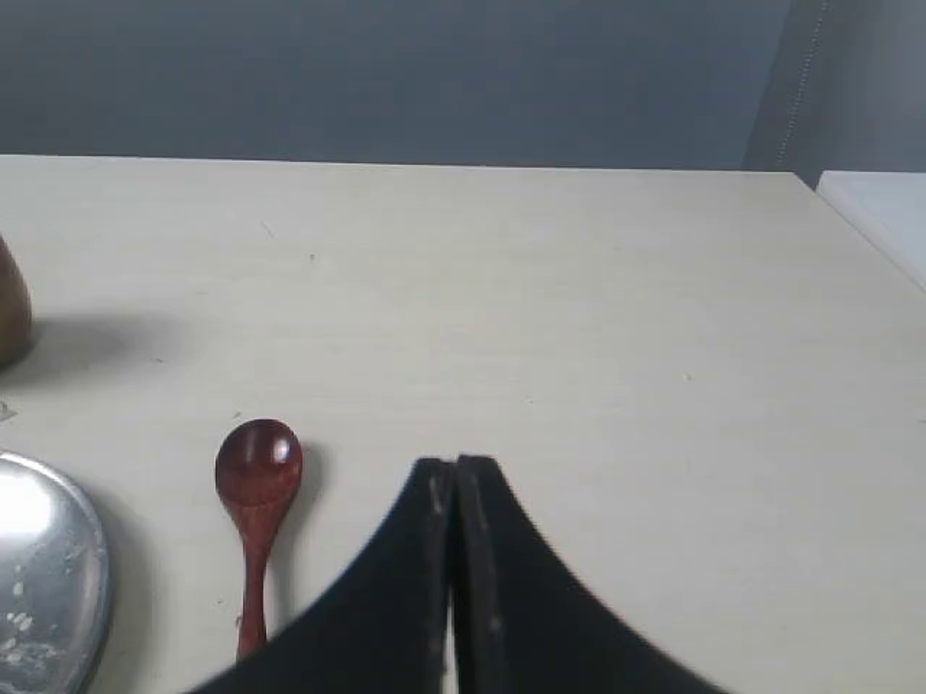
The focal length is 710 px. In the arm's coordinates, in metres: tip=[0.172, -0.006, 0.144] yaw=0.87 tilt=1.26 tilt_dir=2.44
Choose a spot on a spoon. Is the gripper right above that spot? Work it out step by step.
Spoon: pixel (258, 505)
Going straight down, the gripper lands: below the picture
Offset right in the picture ≈ -0.084 m
Offset up in the picture ≈ 0.123 m
Picture right, in the arm's axes = (cos(yaw), sin(yaw)) = (cos(0.87), sin(0.87)) = (0.645, 0.764)
Picture up, in the arm's axes = (-sin(yaw), cos(yaw)) = (-0.764, 0.645)
Move = offset right · picture right + offset up · picture up = -0.084 · (0.645, 0.764) + 0.123 · (-0.764, 0.645) = (-0.148, 0.015) m
Goal = tip + move = (0.172, -0.006) + (-0.148, 0.015) = (0.024, 0.009) m
Distance to move = √((-0.148)² + 0.015²) = 0.149 m
Lined up (within 0.02 m)? 0.149 ≥ 0.02, so no
